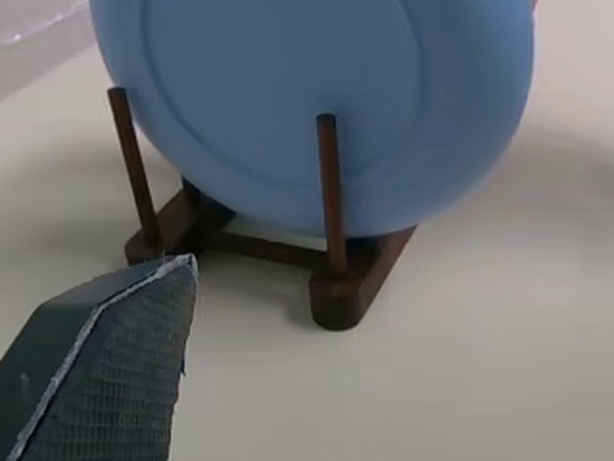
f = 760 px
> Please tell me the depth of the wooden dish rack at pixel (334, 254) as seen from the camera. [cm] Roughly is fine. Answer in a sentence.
From the viewpoint of this photo, the wooden dish rack at pixel (334, 254) is 30 centimeters away.
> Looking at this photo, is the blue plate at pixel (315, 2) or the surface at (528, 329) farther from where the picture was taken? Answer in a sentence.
Between the surface at (528, 329) and the blue plate at pixel (315, 2), the one that lies farther from the camera is the surface at (528, 329).
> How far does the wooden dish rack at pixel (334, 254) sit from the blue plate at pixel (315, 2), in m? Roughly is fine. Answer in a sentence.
The real-world distance between the blue plate at pixel (315, 2) and the wooden dish rack at pixel (334, 254) is approximately 0.10 meters.
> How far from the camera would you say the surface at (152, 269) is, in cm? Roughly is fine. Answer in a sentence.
The depth of the surface at (152, 269) is 10 centimeters.
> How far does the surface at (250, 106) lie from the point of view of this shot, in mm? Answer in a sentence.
The estimated depth of the surface at (250, 106) from the camera is 282 millimeters.
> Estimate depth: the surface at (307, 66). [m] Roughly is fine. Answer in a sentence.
The distance between the lens and the surface at (307, 66) is 0.26 meters.
